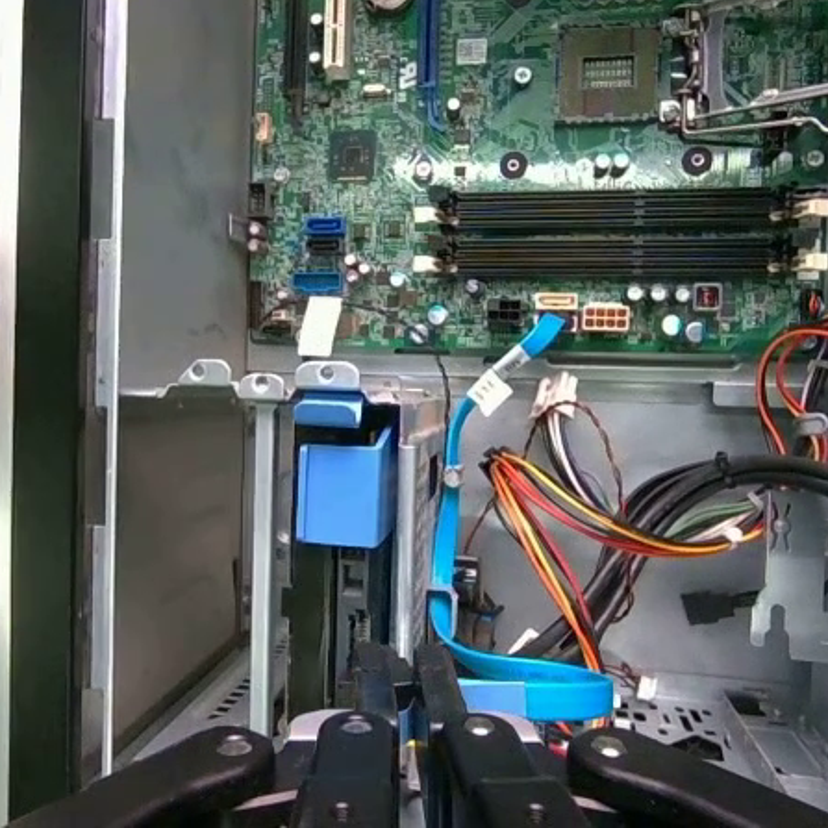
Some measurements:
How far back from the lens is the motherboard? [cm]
32.5 centimetres

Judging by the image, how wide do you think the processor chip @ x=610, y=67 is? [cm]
4.1 centimetres

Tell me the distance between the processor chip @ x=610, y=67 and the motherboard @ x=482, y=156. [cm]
6.5 centimetres

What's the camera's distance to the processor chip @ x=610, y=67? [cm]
31.2 centimetres

